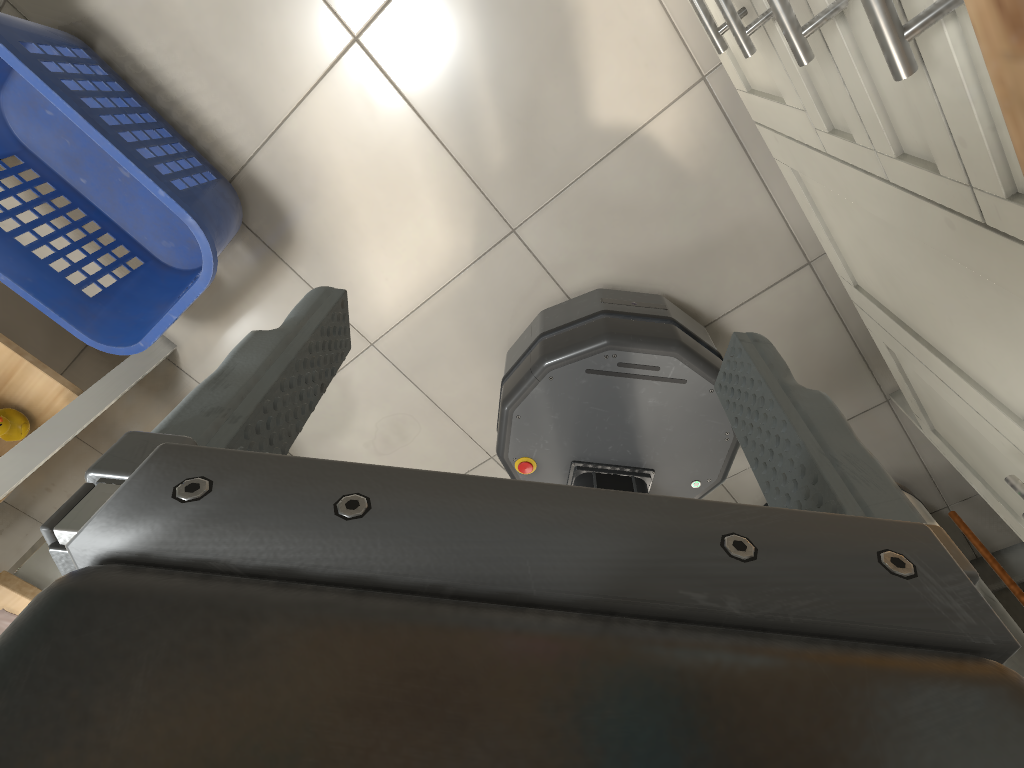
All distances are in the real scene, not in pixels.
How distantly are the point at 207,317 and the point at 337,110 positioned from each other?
1.994 feet

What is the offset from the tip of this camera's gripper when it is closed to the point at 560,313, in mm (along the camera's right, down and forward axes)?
(97, -138, 1018)

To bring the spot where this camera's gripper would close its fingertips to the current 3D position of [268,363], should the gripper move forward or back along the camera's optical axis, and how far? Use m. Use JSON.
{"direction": "back", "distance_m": 0.043}

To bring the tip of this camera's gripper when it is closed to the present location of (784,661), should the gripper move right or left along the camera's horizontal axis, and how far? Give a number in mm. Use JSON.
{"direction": "right", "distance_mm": 21}

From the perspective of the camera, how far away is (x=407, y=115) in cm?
106.8

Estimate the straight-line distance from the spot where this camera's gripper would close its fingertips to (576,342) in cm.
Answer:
89.4

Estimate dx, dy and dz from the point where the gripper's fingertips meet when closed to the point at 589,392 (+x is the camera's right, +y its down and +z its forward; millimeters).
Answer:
(145, 30, 919)

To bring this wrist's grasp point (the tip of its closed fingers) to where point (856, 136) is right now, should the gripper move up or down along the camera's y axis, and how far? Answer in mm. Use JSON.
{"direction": "up", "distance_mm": 235}

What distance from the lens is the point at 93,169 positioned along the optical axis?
3.785 feet

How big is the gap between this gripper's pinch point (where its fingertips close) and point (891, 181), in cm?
55.5

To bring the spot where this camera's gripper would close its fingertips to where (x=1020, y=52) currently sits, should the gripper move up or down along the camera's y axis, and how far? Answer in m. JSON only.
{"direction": "up", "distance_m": 0.121}

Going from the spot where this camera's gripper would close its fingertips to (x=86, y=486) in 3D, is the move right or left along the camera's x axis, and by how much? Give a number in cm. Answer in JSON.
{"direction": "left", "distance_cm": 7.2}

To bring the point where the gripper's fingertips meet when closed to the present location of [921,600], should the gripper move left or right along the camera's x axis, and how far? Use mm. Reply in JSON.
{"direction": "right", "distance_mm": 43}

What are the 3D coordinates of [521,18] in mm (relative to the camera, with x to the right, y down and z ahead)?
(17, -647, 973)

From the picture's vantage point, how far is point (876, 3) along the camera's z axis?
0.29 m

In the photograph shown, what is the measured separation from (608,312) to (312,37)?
29.48 inches

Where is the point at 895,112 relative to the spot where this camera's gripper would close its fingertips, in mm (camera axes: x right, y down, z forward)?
(318, -217, 302)

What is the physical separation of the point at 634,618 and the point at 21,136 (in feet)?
5.14

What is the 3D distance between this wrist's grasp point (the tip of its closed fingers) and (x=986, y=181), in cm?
41.7

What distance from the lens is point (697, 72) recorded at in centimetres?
100.3
